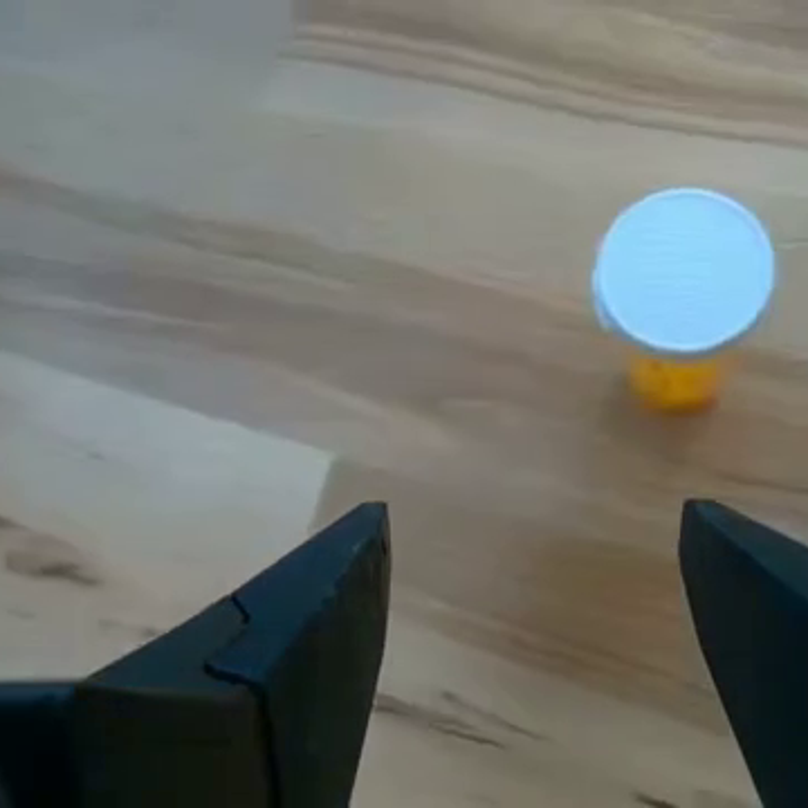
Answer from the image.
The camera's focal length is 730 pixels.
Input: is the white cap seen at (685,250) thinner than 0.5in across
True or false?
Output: False
